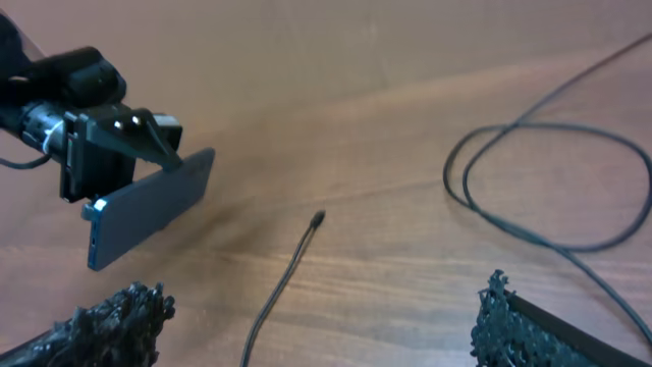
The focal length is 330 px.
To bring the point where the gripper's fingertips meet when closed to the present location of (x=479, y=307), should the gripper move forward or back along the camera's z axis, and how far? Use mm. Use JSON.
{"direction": "forward", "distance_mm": 199}

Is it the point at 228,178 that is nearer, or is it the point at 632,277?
the point at 632,277

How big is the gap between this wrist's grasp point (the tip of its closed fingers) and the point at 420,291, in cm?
25.9

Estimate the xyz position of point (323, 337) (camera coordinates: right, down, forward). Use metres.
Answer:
(0.000, 0.154, 0.326)

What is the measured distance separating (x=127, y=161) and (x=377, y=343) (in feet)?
1.057

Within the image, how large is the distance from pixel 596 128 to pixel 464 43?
0.246 meters

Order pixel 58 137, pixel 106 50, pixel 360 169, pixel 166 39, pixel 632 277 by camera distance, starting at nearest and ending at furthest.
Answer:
1. pixel 632 277
2. pixel 58 137
3. pixel 360 169
4. pixel 166 39
5. pixel 106 50

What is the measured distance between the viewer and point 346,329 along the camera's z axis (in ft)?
1.060

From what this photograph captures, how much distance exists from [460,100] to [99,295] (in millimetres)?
638

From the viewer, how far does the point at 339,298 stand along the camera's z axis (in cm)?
35.0

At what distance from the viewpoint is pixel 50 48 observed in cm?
81.4

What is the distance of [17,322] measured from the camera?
0.530 m

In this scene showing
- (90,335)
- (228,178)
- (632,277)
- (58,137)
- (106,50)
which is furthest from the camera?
(106,50)

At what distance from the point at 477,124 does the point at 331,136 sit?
0.233 meters

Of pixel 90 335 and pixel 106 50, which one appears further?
pixel 106 50

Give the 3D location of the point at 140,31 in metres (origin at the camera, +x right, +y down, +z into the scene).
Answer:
(-0.393, -0.324, 0.704)

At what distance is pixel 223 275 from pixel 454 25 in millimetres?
516

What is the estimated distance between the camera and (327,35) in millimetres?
597

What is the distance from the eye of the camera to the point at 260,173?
0.578 m

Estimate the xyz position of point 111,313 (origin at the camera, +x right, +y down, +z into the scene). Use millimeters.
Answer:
(-47, 29, 73)

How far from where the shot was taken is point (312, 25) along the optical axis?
593mm

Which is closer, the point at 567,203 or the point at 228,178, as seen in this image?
the point at 567,203

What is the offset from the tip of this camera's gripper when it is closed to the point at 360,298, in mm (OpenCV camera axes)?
(38, 85, 247)

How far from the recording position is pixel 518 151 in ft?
1.323

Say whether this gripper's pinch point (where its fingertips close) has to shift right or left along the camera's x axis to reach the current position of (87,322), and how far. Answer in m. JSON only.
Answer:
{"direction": "left", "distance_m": 0.048}

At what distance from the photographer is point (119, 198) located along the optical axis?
0.866ft

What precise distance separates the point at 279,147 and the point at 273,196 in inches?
5.29
